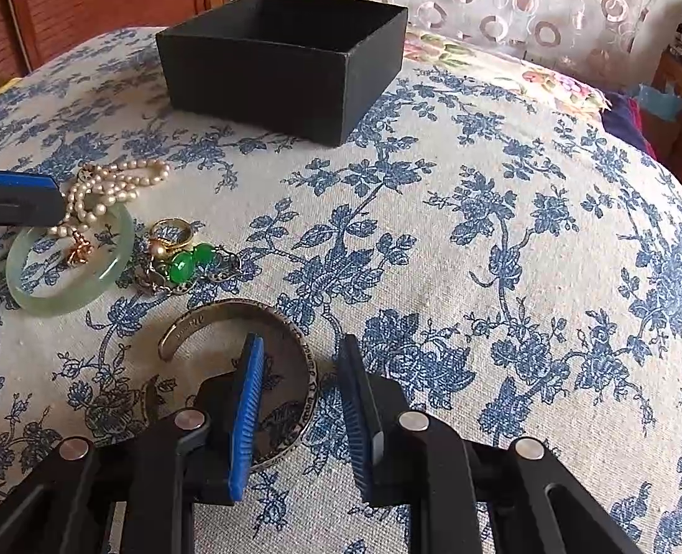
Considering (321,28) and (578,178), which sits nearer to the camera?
(578,178)

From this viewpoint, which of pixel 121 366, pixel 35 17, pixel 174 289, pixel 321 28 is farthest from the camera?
pixel 35 17

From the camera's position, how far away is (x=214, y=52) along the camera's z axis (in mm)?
177

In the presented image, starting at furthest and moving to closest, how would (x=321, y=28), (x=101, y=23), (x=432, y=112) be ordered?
(x=101, y=23) → (x=321, y=28) → (x=432, y=112)

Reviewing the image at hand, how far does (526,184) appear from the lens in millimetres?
198

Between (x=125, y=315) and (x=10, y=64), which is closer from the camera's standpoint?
(x=125, y=315)

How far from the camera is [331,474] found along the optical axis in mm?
108

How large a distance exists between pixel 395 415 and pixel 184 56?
21.7 cm

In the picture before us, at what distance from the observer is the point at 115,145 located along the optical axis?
0.199m

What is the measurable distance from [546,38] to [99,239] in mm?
2127

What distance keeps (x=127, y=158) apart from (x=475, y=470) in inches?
8.81

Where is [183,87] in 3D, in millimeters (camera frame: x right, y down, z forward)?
(-98, -119, 206)

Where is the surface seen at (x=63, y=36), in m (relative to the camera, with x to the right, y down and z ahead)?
(-0.692, -0.608, 0.637)

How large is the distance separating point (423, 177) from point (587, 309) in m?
0.107

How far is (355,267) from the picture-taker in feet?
0.512

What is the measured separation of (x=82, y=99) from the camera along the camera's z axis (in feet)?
0.787

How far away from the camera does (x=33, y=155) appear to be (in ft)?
0.637

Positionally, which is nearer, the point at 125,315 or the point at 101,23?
the point at 125,315

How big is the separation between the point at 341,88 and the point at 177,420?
0.161 m

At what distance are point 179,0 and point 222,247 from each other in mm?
1305

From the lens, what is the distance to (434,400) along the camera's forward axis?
125mm

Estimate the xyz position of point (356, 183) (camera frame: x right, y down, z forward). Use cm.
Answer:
(0.8, -4.6, 18.6)

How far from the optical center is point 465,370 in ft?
0.433
